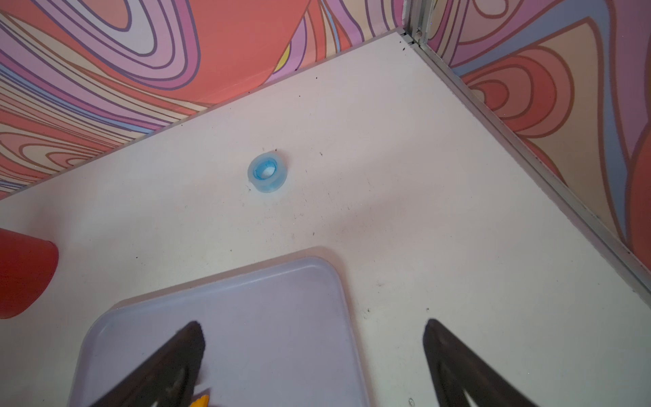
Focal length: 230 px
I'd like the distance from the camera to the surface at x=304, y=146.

13.7 inches

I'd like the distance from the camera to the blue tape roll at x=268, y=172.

13.2 inches

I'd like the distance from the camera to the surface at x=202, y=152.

15.2 inches

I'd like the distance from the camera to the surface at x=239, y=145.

14.8 inches

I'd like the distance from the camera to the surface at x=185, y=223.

12.8 inches

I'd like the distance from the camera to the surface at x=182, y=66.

15.4 inches

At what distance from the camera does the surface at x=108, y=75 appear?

14.6 inches

